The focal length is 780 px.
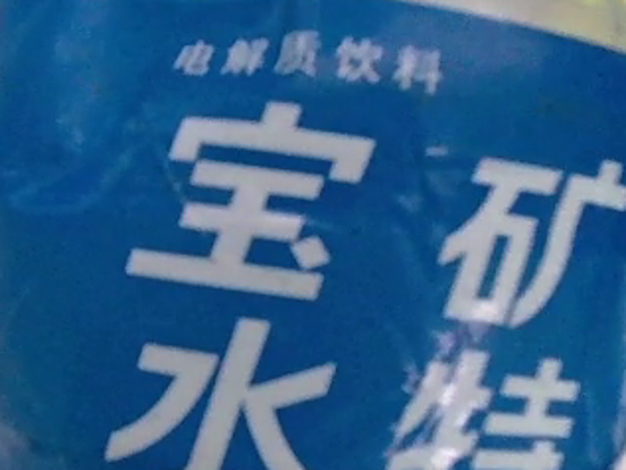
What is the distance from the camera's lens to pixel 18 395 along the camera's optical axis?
0.052 m

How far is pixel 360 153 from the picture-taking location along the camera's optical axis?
0.048 metres

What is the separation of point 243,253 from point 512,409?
0.063ft

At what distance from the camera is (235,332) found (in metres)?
0.048

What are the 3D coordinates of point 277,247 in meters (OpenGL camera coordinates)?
(-0.002, -0.001, -0.048)

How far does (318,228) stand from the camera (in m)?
0.048

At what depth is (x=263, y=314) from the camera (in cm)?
4.8

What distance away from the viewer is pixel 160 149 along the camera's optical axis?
0.158 feet

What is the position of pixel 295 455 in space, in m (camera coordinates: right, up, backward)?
(-0.001, -0.014, -0.047)

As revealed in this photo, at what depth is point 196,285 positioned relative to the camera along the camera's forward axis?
49 mm

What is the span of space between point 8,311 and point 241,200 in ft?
0.063

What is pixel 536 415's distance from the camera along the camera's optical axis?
49mm

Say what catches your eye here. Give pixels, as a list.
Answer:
- clear plastic bottle [287, 380]
